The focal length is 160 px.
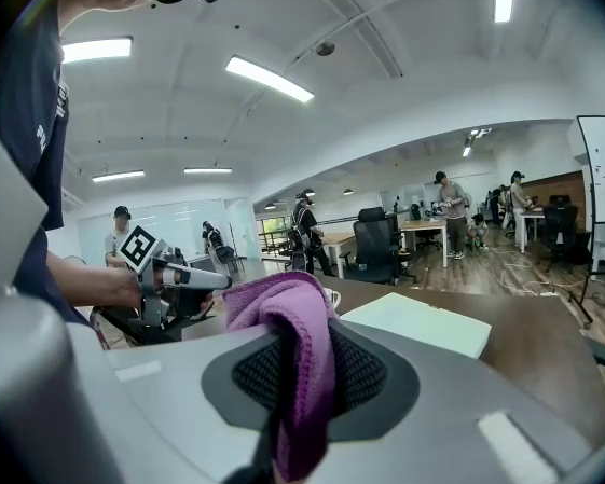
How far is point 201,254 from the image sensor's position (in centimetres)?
442.7

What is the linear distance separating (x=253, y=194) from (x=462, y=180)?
6.631 meters

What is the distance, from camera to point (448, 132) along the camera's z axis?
157.8cm

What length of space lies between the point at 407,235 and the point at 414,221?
45.8 cm

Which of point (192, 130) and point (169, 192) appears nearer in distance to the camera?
point (192, 130)

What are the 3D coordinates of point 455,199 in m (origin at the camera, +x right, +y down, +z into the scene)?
(2.700, -0.752, 2.138)

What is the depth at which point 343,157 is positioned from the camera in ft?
9.836

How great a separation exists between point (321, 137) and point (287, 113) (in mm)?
996

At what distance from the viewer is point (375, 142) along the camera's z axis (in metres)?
2.454

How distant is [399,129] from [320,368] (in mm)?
3206

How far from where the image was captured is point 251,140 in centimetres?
407.6

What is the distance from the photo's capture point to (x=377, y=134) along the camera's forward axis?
93.52 inches

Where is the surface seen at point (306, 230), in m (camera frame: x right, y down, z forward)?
(0.055, -0.155, 2.106)

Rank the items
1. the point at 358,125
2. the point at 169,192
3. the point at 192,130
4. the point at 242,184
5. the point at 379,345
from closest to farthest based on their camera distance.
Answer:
the point at 379,345, the point at 358,125, the point at 192,130, the point at 169,192, the point at 242,184

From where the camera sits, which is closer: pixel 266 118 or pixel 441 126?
pixel 441 126

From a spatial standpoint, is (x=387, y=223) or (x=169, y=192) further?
(x=169, y=192)

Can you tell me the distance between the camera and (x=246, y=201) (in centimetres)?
580.5

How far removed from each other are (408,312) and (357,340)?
428 millimetres

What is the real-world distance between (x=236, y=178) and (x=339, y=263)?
517.4 centimetres

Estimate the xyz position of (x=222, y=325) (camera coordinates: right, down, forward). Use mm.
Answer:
(-346, 354, 626)

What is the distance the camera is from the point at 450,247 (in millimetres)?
2515

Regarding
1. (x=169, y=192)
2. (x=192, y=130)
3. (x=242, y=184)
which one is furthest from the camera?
(x=242, y=184)

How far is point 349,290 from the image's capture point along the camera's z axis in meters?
0.739
